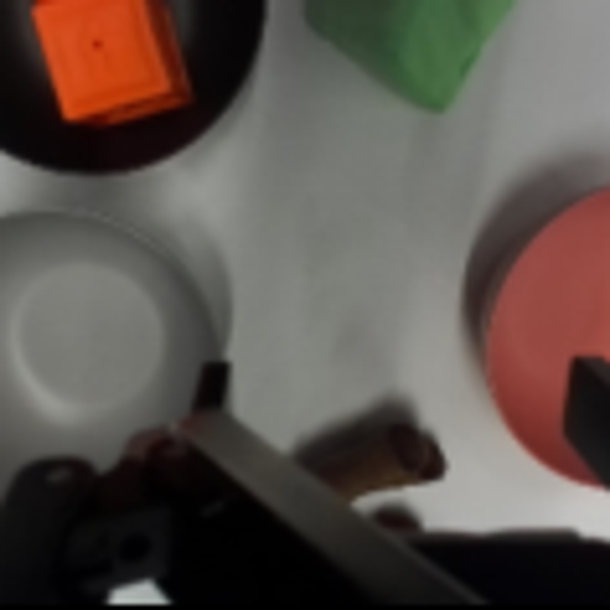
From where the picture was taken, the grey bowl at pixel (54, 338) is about 0.376 m away.
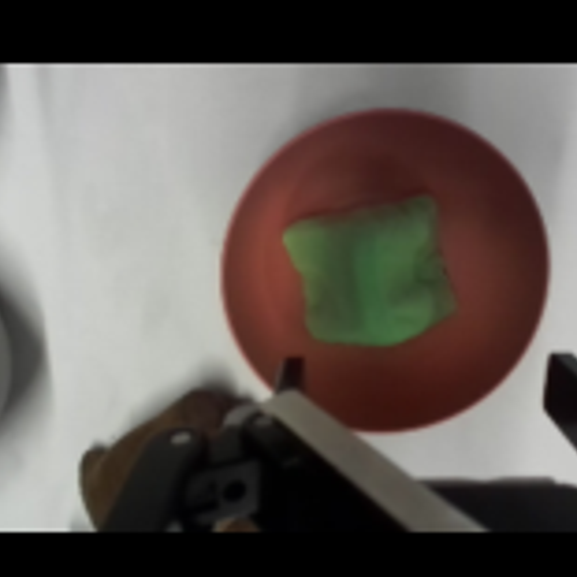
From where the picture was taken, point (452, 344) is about 0.272 m away.
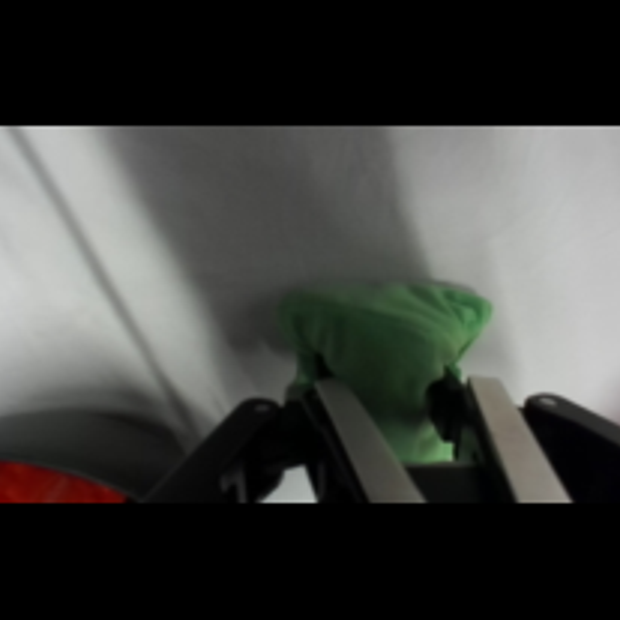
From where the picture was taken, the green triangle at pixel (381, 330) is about 0.128 m away.
